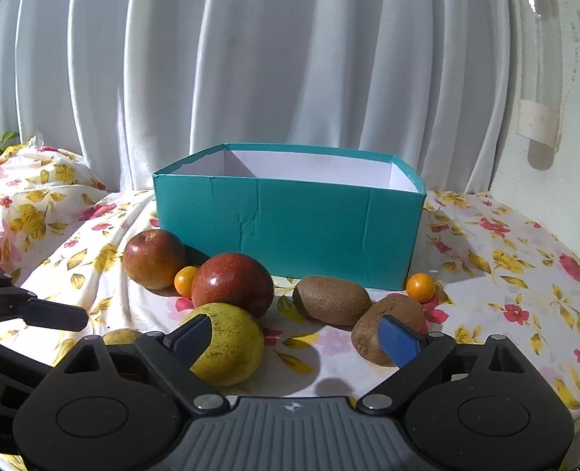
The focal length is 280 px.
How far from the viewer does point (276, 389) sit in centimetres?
18.0

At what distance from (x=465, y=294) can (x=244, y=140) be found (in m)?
0.471

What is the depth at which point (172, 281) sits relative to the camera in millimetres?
267

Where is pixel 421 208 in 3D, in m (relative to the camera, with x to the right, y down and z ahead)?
(0.120, -0.026, 0.242)

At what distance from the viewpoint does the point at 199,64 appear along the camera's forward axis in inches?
17.24

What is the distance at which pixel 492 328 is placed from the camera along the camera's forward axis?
8.83 inches

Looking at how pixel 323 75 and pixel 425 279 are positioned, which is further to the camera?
pixel 323 75

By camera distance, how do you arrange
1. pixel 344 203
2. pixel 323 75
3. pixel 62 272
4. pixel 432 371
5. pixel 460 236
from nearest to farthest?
pixel 432 371 < pixel 344 203 < pixel 62 272 < pixel 460 236 < pixel 323 75

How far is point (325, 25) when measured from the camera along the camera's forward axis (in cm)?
43.6

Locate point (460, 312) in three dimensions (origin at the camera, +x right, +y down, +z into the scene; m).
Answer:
(0.176, 0.077, 0.250)

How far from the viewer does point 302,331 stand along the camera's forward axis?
0.764 ft

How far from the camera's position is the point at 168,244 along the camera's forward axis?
0.264 metres

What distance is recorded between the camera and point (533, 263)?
13.15 inches

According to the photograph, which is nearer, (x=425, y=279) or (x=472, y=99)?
(x=425, y=279)

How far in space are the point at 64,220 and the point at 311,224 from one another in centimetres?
46.6

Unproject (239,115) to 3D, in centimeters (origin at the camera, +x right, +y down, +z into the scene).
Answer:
(-9.7, -23.4, 51.6)

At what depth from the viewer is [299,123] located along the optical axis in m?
0.544

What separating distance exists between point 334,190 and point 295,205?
0.124ft

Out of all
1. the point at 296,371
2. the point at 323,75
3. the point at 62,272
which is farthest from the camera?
the point at 323,75

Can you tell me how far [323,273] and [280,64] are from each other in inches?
16.41

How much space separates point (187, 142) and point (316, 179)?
0.918ft

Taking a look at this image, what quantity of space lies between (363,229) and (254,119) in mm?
376

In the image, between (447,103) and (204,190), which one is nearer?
(204,190)
